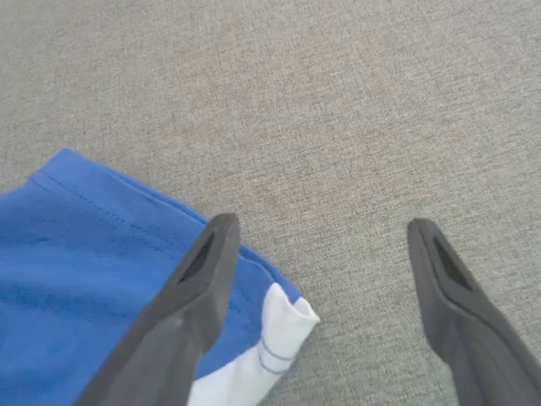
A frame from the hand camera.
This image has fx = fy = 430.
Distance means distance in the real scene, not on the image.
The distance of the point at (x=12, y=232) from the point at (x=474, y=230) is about 18 cm.
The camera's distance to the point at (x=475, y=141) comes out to 16 cm.
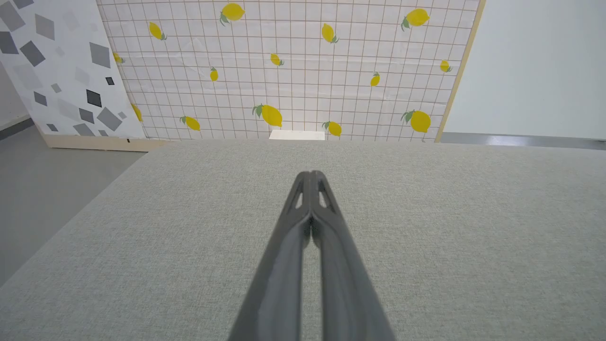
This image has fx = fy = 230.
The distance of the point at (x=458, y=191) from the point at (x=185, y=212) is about 35 cm.
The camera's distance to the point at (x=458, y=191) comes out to 30 cm.
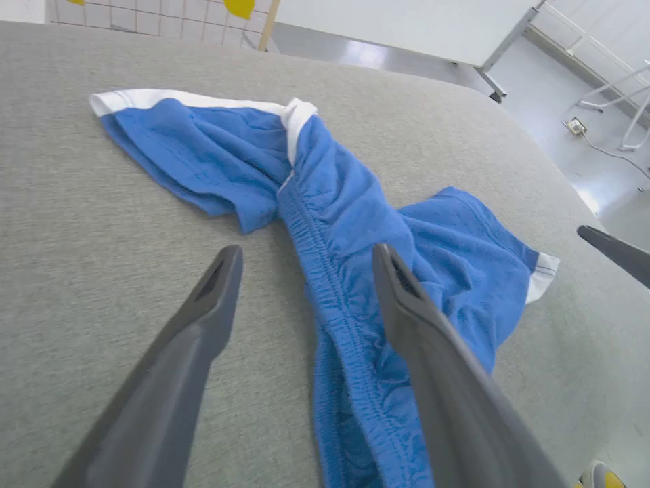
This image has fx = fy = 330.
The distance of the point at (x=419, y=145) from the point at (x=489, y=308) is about 18 cm.
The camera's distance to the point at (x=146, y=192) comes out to 19 cm.
